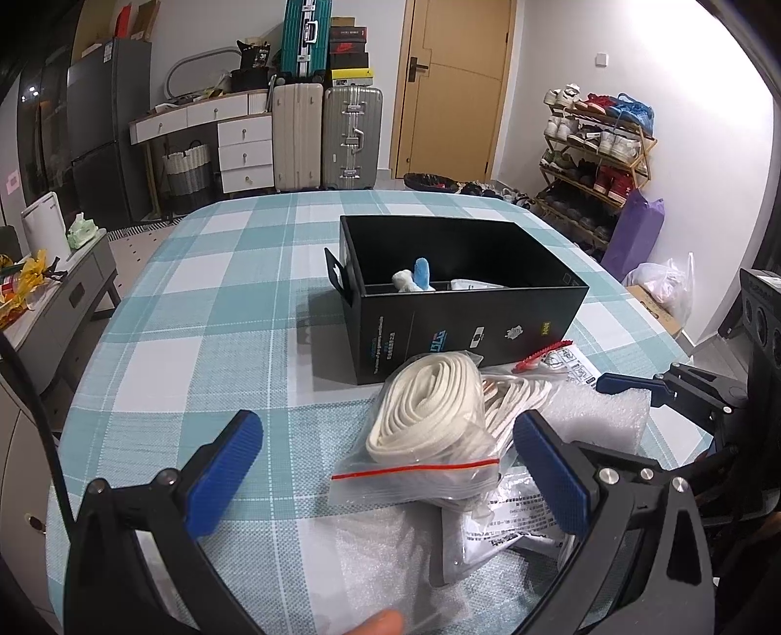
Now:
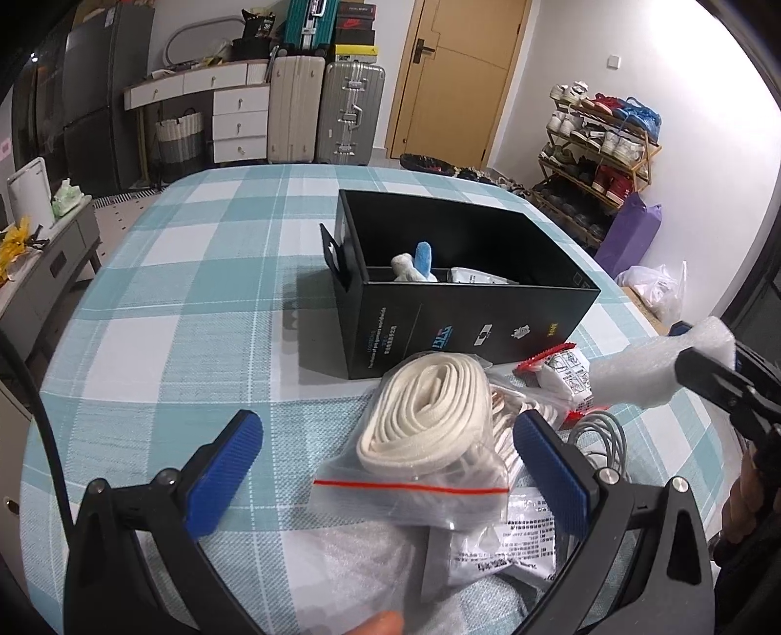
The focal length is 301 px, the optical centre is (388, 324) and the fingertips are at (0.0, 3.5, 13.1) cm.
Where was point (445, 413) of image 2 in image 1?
[439, 403]
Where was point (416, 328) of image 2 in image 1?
[413, 333]
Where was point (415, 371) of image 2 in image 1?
[413, 372]
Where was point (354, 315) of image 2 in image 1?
[357, 326]
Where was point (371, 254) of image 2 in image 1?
[372, 272]
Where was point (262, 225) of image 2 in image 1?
[274, 252]
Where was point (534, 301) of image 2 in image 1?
[525, 302]
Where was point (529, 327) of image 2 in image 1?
[522, 327]
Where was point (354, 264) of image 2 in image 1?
[354, 282]
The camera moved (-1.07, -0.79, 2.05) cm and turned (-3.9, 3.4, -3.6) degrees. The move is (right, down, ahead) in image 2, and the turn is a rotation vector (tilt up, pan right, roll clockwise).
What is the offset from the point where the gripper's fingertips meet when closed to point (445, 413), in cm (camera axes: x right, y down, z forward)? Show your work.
In image 1: (439, 403)
Lens distortion: small
Corrected for the turn = (439, 403) rotated by (3.9, -3.4, 3.6) degrees = (416, 383)
Parallax in y = 383 − 413 = -30 px
Pixels from centre = 383 − 324 = 59 px
Depth = (focal length × move down − pixels from centre × move ahead) ÷ parallax = (301 × (-0.79) − 59 × 2.05) ÷ (-30) = (-237.79 − 120.95) ÷ (-30) = -358.74 ÷ (-30) = 12.0 cm
Right of the camera ≈ 2.4 cm
Down from the camera ≈ 3.7 cm
From the fingertips = (right, down, depth) − fingertips = (2.4, 3.7, 12.0) − (0.0, 3.5, 13.1) = (2.4, 0.2, -1.1) cm
Between the fingers? maybe
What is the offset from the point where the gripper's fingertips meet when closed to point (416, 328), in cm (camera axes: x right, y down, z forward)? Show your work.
In image 1: (413, 333)
Lens distortion: small
Corrected for the turn = (413, 333) rotated by (3.9, -3.4, 3.6) degrees = (395, 314)
Parallax in x = 395 − 416 = -21 px
Pixels from centre = 395 − 388 = 7 px
Depth = (focal length × move right − pixels from centre × move ahead) ÷ parallax = (301 × (-1.07) − 7 × 2.05) ÷ (-21) = (-322.07 − 14.35) ÷ (-21) = -336.42 ÷ (-21) = 16.0 cm
Right of the camera = (x − centre x) × depth ÷ focal length = (416 − 388) × 16.0 ÷ 301 = 1.5 cm
Down from the camera = (y − centre y) × depth ÷ focal length = (328 − 324) × 16.0 ÷ 301 = 0.2 cm
From the fingertips = (right, down, depth) − fingertips = (1.5, 0.2, 16.0) − (0.0, 3.5, 13.1) = (1.5, -3.3, 2.9) cm
Between the fingers? no
